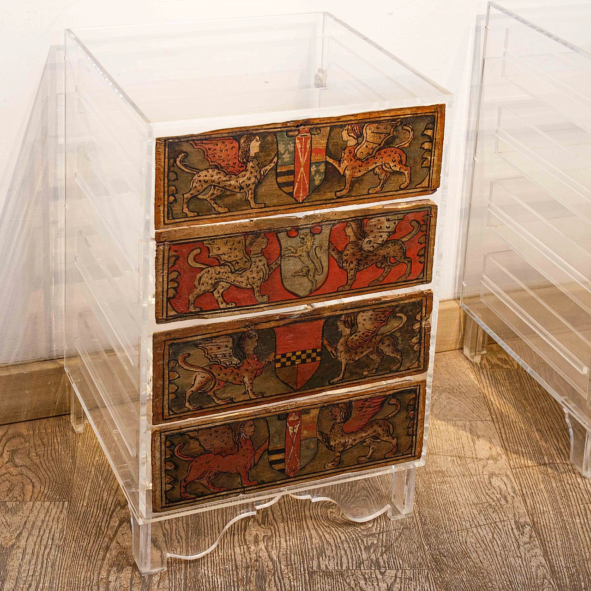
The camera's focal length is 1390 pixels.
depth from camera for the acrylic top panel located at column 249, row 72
2.11 m
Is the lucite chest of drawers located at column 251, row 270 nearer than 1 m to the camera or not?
No
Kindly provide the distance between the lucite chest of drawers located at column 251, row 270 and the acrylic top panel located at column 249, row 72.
0.40 m
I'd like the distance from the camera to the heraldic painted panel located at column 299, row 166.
1.81 m
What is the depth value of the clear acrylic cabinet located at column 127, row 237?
1.88 m
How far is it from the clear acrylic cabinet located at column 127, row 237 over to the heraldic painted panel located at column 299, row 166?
0.26 m
